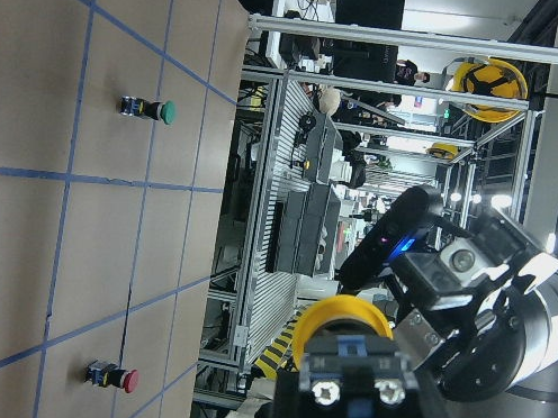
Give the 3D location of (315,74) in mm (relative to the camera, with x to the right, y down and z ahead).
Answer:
(143, -523, 2029)

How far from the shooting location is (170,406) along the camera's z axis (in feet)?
4.30

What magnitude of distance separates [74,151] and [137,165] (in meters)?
0.20

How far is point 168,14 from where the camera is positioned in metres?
0.97

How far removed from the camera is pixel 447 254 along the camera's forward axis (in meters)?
0.23

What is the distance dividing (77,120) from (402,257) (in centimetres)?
61.6

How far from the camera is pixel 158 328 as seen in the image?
1.15 m

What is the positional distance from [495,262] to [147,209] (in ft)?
2.88

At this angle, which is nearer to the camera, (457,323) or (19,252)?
(457,323)

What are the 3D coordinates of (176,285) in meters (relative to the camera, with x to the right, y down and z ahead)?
(-0.236, 0.178, 1.217)

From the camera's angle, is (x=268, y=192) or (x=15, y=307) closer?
(x=15, y=307)

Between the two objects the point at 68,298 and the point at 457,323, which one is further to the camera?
the point at 68,298

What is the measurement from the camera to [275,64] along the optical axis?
6.653 ft

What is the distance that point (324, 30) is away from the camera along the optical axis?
1409 mm

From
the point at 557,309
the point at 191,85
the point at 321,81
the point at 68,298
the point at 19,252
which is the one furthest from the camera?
the point at 321,81

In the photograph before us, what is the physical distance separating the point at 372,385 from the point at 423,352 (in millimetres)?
114

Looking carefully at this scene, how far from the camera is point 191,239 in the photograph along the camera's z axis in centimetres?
127.1

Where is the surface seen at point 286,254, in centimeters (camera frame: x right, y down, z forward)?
(3.3, 20.4, 233.3)

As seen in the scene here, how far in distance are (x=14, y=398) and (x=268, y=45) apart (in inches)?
60.43

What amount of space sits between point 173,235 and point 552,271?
0.97m

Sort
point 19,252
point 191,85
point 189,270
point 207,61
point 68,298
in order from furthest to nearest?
point 189,270
point 207,61
point 191,85
point 68,298
point 19,252

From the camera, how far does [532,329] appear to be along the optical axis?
27.4cm

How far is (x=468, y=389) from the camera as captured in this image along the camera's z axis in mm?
285
